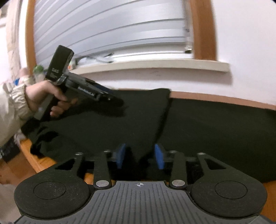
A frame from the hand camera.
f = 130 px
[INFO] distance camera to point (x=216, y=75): 35.1 cm
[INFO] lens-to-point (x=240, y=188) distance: 4.4 cm
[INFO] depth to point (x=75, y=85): 21.9 cm
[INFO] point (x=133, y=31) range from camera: 46.3 cm
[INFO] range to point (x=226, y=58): 31.4 cm
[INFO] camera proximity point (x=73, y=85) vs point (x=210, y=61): point (x=73, y=85)
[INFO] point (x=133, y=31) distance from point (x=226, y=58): 38.1 cm
